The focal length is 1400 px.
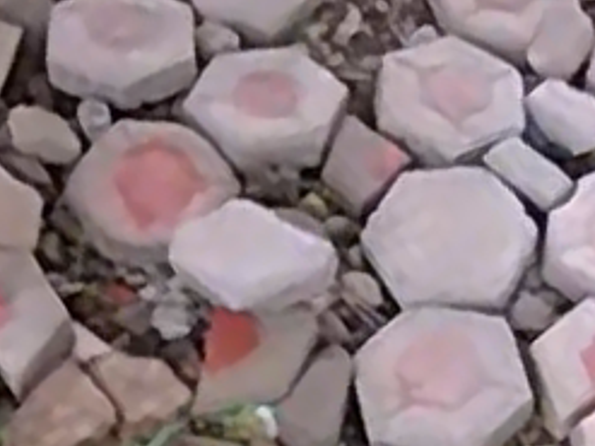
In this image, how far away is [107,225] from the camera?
1.873m

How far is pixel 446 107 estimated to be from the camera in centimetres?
192.6

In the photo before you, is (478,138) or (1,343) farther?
(478,138)

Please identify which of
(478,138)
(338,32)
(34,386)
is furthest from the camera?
(338,32)

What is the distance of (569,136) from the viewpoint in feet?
6.404

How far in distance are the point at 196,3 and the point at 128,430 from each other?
0.688 metres

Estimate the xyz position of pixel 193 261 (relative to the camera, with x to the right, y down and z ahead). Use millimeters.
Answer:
(-129, 49, 1791)

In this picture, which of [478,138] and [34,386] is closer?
[34,386]

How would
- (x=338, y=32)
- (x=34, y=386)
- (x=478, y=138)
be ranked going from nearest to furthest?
(x=34, y=386) < (x=478, y=138) < (x=338, y=32)

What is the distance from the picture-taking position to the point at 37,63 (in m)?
1.999

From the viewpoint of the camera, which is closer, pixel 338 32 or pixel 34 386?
pixel 34 386

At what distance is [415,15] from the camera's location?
2.133 meters

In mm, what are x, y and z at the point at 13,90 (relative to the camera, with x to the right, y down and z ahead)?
(-385, -180, 1972)

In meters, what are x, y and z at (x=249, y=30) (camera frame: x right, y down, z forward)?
(-0.070, -0.284, 2.091)

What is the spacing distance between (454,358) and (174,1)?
2.316 ft

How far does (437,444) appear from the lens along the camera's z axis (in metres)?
1.657

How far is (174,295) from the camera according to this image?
1.831 meters

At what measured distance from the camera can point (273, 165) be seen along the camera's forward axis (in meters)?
1.921

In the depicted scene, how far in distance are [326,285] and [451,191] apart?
0.772 ft

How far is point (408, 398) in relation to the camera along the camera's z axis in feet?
5.429

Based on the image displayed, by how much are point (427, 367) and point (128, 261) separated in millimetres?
418

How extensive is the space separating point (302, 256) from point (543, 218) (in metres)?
0.337

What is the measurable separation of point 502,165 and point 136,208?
49.1 cm
